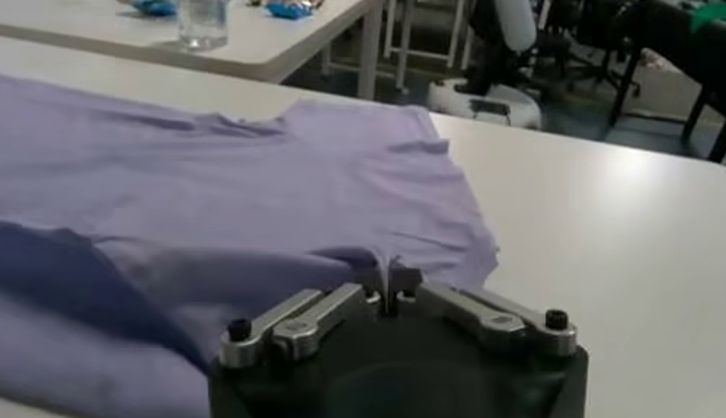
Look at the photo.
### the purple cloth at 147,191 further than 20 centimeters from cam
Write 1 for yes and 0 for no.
1

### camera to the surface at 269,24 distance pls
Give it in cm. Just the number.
88.2

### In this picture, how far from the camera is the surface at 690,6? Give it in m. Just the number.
2.169

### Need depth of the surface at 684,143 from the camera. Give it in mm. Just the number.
2775

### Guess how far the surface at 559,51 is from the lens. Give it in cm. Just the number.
312.4

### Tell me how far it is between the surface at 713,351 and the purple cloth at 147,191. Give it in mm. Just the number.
402

